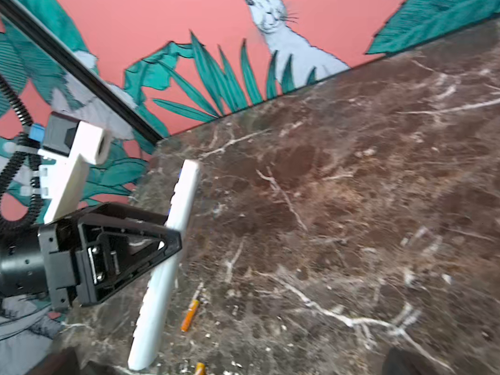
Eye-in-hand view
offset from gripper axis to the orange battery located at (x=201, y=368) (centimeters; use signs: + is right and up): (-3.0, -28.4)
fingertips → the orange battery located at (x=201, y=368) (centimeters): 34.9
